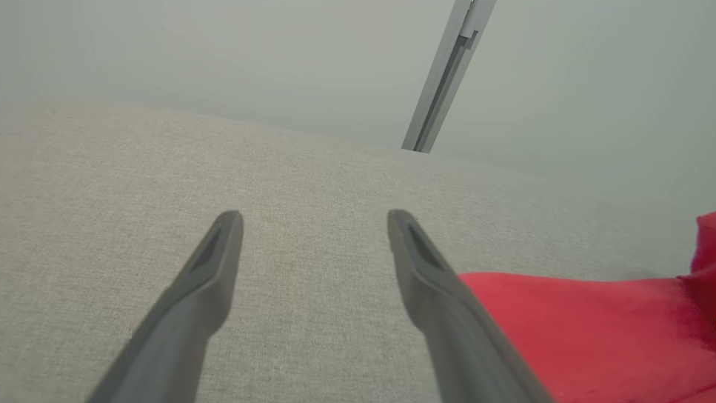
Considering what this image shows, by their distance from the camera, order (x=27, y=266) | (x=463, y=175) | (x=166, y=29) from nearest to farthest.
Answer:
(x=27, y=266)
(x=463, y=175)
(x=166, y=29)

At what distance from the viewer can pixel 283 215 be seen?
0.278 metres

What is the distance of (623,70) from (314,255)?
802 millimetres

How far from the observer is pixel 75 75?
1.970 ft

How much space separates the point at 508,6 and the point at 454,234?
21.55 inches

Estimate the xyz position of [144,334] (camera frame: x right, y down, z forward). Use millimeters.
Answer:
(-39, 24, 62)

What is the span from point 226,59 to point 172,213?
1.556ft

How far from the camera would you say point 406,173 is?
1.302ft

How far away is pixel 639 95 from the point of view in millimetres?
779

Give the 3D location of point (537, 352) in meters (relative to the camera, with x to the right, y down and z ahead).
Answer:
(0.106, 0.089, 0.224)

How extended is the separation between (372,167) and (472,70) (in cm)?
44.0

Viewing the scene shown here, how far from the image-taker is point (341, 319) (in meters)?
0.214

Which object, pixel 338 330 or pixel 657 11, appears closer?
pixel 338 330

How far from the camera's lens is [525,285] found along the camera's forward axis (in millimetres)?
267

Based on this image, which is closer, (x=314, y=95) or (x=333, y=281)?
(x=333, y=281)

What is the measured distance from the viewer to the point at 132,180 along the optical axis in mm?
270

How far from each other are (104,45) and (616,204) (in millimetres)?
826

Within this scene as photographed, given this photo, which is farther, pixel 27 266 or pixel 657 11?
pixel 657 11

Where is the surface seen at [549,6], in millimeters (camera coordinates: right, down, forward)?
(344, -352, 669)

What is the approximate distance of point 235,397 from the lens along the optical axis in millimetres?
165

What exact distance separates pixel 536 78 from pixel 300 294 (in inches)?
27.99

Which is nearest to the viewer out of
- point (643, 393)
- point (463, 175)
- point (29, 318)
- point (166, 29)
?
point (29, 318)

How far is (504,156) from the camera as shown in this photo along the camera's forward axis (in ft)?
2.703
